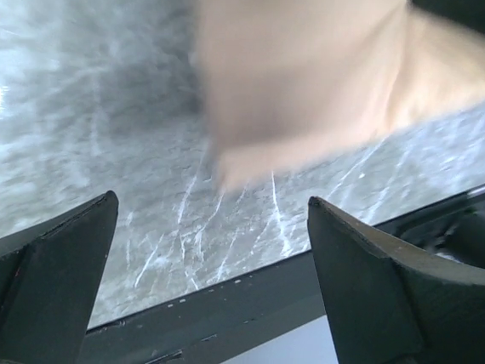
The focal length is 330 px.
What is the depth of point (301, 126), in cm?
25.0
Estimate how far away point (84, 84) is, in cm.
17.7
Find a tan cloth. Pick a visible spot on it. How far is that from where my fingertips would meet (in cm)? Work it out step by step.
Where the fingertips would meet: pixel (210, 202), depth ≈ 14.9 cm
Tan cloth: pixel (321, 62), depth ≈ 23.0 cm
Forward = object depth - fingertip depth = 23.0 - 14.9 = 8.1 cm
Right of the fingertips ≈ 7.3 cm
Down from the fingertips ≈ -8.7 cm
Total distance = √(forward² + right² + down²) = √(8.1² + 7.3² + (-8.7)²) = 13.9 cm
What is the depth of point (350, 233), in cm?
9.9
